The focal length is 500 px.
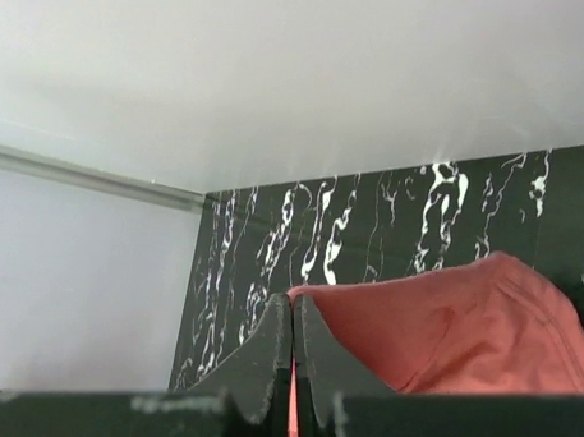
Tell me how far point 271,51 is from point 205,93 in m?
0.093

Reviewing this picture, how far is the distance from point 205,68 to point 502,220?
222 mm

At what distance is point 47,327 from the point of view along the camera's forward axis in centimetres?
75.0

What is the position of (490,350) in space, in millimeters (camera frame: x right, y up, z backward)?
(120, -80, -296)

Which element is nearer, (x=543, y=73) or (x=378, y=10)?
(x=378, y=10)

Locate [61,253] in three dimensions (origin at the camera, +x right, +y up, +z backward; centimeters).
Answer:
(-35.0, -5.4, -76.1)

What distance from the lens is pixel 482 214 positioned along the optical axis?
0.362 meters

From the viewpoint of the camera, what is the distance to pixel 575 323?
279mm

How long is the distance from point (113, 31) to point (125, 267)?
0.599 meters

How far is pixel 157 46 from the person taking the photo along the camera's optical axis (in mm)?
276

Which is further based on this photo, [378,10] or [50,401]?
[378,10]

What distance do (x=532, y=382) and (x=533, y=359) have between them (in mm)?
13

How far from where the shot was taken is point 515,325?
29.5 centimetres

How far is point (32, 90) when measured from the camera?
1.300 ft

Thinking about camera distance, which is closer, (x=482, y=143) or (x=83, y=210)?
(x=482, y=143)

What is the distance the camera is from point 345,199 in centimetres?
50.5

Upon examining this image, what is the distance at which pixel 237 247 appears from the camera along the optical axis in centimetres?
69.2
